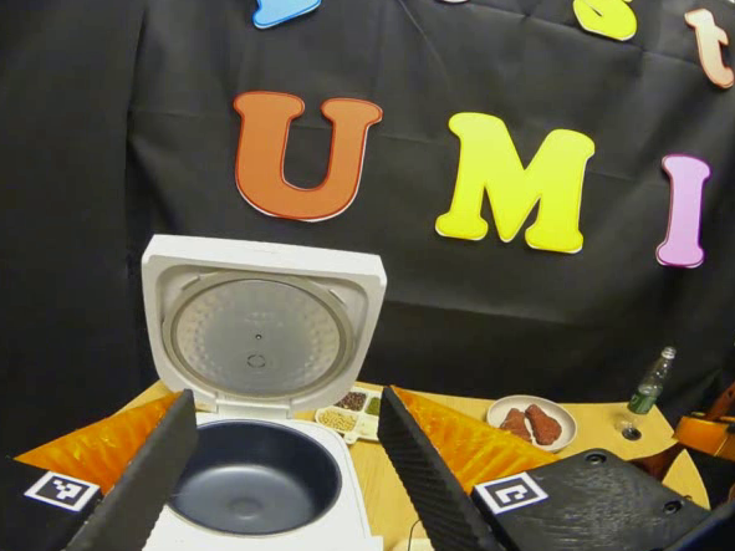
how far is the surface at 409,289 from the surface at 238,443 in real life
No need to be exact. About 51 cm, straight-line.
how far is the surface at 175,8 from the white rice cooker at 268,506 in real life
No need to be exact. About 107 cm, straight-line.
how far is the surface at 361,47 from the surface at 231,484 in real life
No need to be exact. About 88 cm, straight-line.
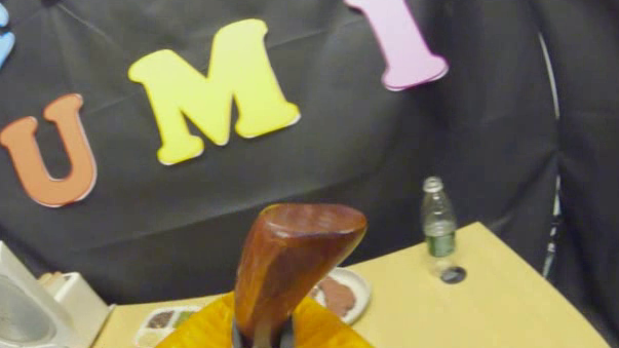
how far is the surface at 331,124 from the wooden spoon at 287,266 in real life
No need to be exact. About 68 cm, straight-line.
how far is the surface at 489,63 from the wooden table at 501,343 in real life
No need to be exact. About 73 cm, straight-line.
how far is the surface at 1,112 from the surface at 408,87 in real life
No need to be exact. About 107 cm, straight-line.
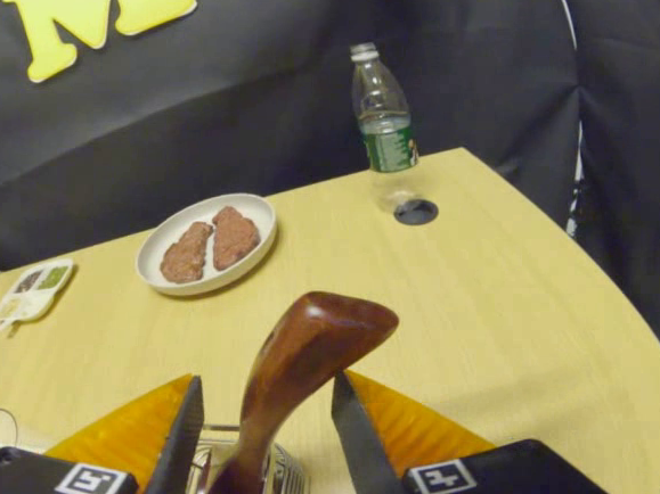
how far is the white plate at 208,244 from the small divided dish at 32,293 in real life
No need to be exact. About 33 cm, straight-line.
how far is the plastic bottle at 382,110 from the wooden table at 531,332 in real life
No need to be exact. About 28 cm, straight-line.
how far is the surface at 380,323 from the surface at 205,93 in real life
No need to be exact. About 58 cm, straight-line.
